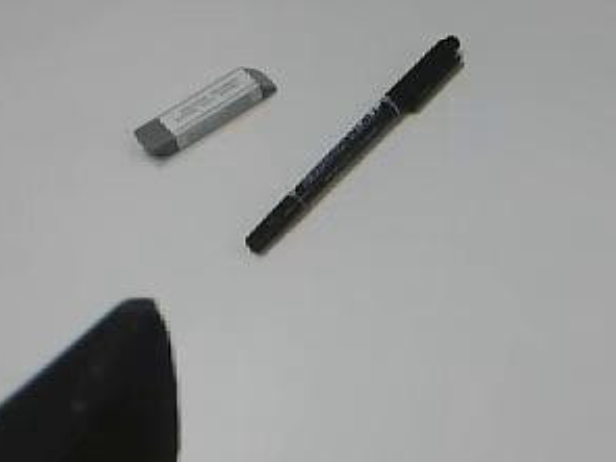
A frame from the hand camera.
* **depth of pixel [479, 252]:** 40.9 cm.
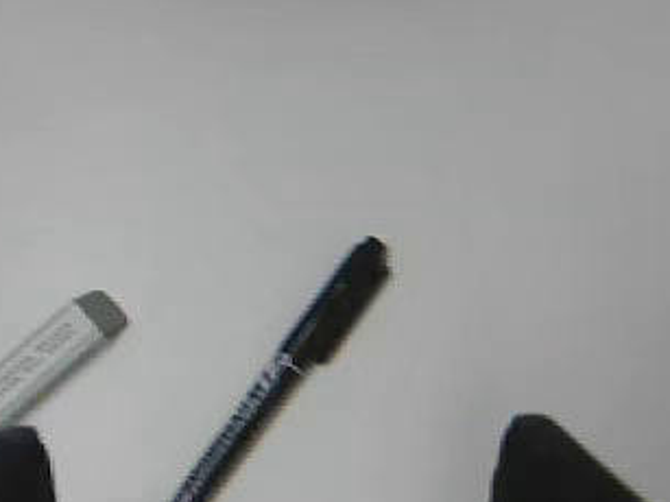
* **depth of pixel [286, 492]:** 32.7 cm.
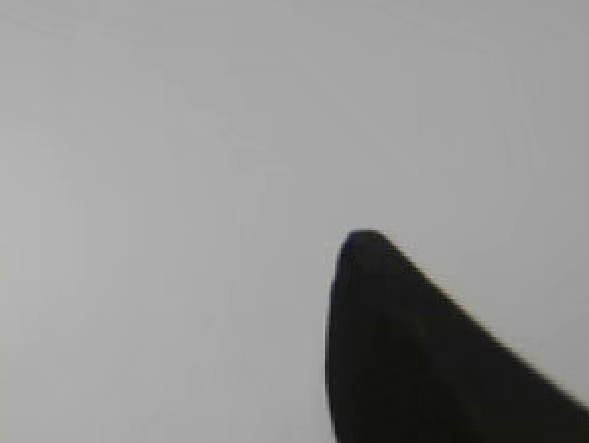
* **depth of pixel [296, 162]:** 35.9 cm.
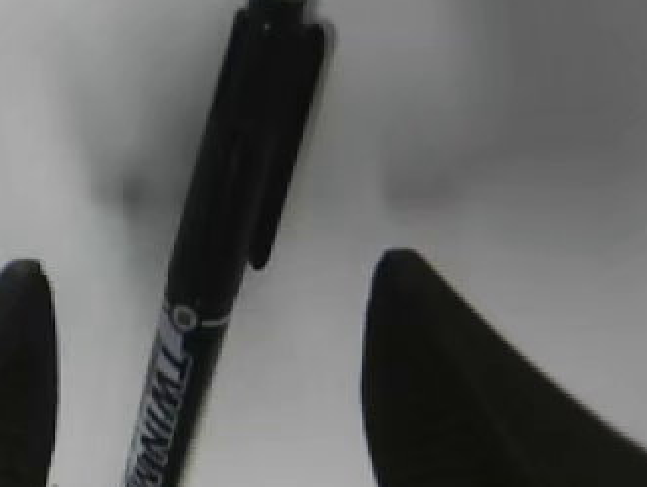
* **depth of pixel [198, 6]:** 13.0 cm.
